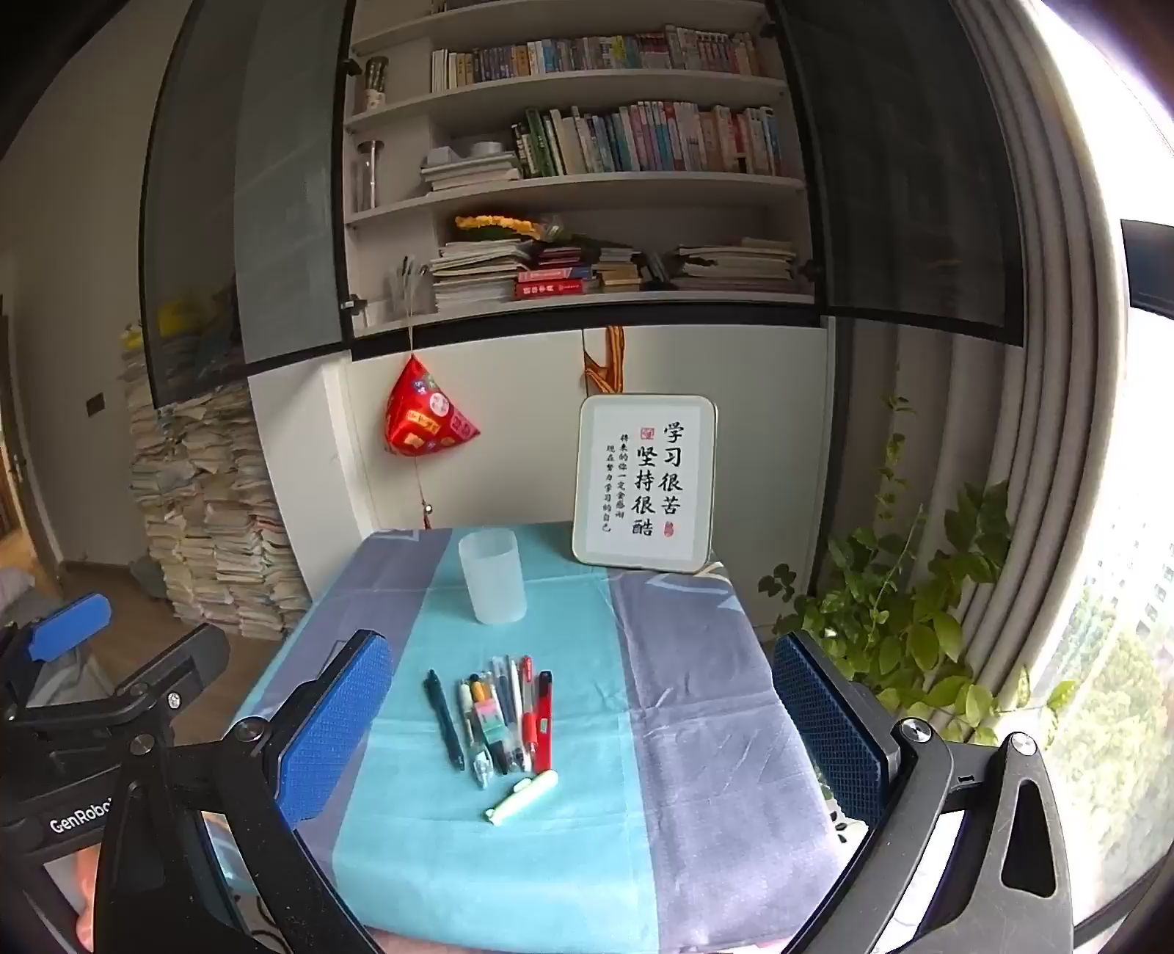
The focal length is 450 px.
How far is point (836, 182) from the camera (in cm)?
66.1
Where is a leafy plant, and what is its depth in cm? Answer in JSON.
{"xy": [886, 630], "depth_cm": 57.1}
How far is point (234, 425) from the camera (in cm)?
94.1
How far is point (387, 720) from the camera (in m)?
0.385
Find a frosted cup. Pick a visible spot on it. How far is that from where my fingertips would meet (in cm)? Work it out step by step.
Where the fingertips would meet: at (587, 626), depth ≈ 12.9 cm
Frosted cup: at (491, 564), depth ≈ 49.5 cm
Forward = object depth - fingertip depth = 49.5 - 12.9 = 36.6 cm
Right of the fingertips ≈ -10.4 cm
Down from the fingertips ≈ 3.4 cm
Distance = √(forward² + right² + down²) = √(36.6² + (-10.4)² + 3.4²) = 38.2 cm
